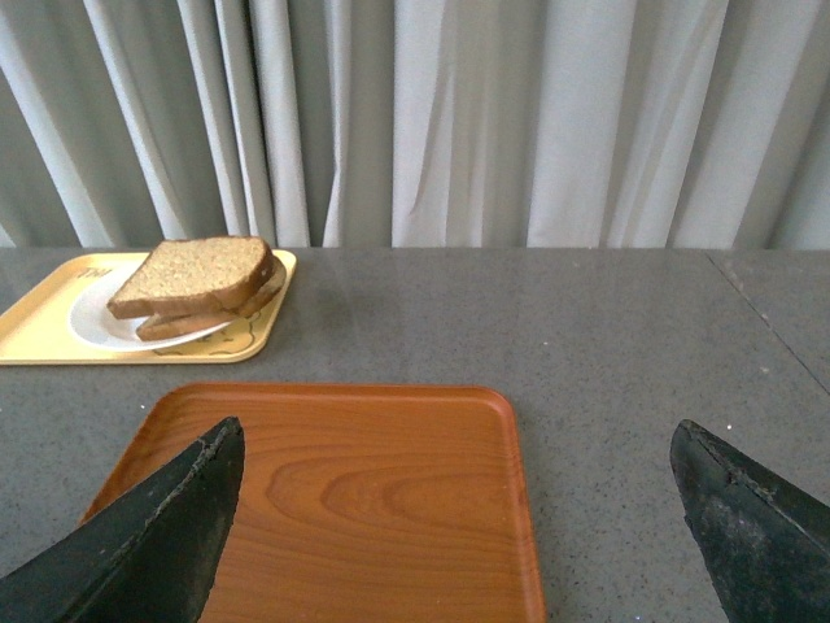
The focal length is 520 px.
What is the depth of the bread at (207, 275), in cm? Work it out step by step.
Actual size ≈ 14.3 cm
Edges: (126, 281), (272, 271)
Size in pixels = √((272 − 126)² + (281 − 271)²) = 146 px
Depth = focal length × actual size / size in pixels = 520 × 14.3 / 146 = 50.9 cm
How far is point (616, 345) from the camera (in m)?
0.521
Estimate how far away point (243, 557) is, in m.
0.336
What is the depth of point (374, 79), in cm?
60.1
